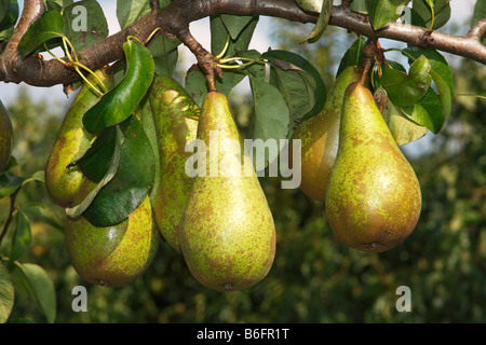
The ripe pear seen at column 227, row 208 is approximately five centimetres in width.
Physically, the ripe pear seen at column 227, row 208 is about twelve centimetres in length.
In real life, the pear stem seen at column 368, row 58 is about three centimetres long.
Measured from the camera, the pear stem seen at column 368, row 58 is fifty-eight centimetres away.
